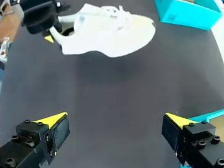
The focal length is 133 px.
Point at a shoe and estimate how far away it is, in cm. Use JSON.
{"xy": [107, 30], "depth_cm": 31.1}
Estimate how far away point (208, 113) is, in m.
0.396
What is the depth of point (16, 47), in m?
0.426
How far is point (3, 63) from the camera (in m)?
0.678
